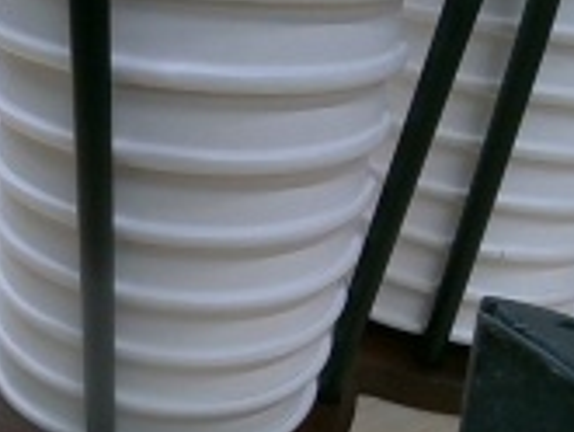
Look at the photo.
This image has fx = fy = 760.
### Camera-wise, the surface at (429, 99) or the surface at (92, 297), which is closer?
The surface at (92, 297)

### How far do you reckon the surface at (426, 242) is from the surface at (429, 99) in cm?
5.3 centimetres

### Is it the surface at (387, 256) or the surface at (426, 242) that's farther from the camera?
The surface at (426, 242)

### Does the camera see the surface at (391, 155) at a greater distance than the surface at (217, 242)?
Yes

